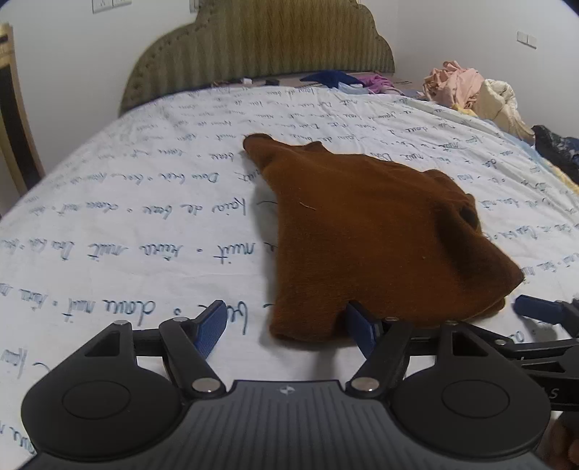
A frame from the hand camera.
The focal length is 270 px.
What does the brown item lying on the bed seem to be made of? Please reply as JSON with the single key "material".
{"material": "fabric"}
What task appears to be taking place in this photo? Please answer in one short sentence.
A robot appears to be handling or folding a brown garment or cloth on a bed.
Measure the olive scalloped headboard at [261, 47] to pixel [57, 237], straight line. Reply in plain English.
Looks like 1.337 metres.
Quick one: depth of pixel [57, 237]? Reply in plain English.
Depth: 0.221 metres.
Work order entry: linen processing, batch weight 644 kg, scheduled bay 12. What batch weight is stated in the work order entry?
644 kg
Say the depth of the olive scalloped headboard at [261, 47]. Reply in plain English.
That's 1.122 metres.
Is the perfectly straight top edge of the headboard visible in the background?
No, its top edge is curved.
